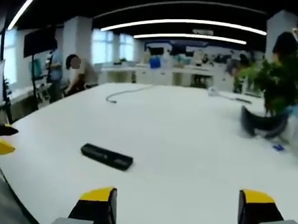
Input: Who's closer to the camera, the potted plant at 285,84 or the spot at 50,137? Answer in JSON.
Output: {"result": "potted plant at 285,84"}
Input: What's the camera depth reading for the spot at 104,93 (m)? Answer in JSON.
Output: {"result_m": 0.931}
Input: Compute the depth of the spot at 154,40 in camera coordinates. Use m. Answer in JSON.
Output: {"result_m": 4.553}
